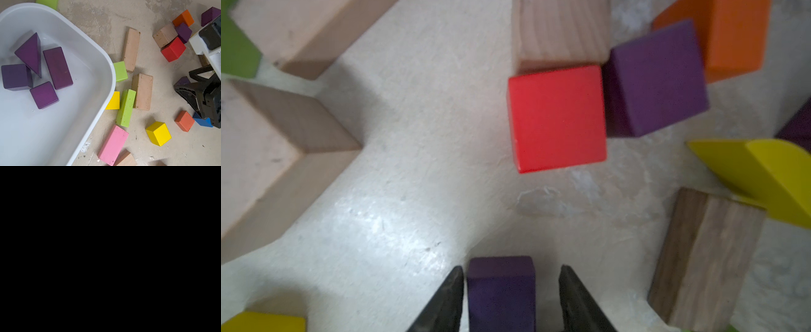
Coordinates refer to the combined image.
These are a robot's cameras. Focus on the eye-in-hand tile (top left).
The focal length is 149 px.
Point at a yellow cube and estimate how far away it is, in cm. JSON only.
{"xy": [158, 133], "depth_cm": 26.6}
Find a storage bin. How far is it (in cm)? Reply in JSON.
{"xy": [73, 30], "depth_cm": 19.8}
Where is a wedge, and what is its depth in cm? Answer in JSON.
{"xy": [31, 52], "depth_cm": 20.9}
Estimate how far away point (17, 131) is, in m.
0.224
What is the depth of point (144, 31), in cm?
29.8
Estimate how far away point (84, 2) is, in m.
0.264
